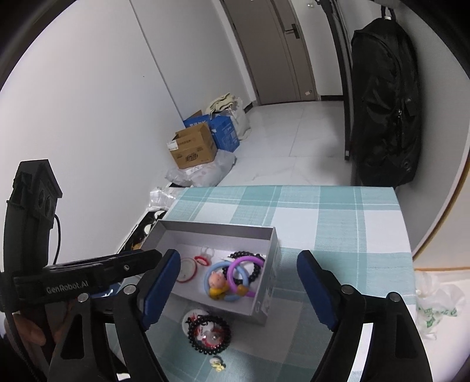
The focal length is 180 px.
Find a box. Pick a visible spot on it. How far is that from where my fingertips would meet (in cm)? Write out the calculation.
Where the fingertips would meet: at (240, 253), depth ≈ 12.9 cm
Box: at (191, 147), depth ≈ 107.1 cm
Forward = object depth − fingertip depth = 107.1 − 12.9 = 94.2 cm
Right of the fingertips ≈ -29.9 cm
Down from the fingertips ≈ -38.5 cm
Total distance = √(forward² + right² + down²) = √(94.2² + (-29.9)² + (-38.5)²) = 106.1 cm
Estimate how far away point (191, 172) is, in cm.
112.3
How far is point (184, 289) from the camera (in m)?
0.227
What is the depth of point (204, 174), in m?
1.066
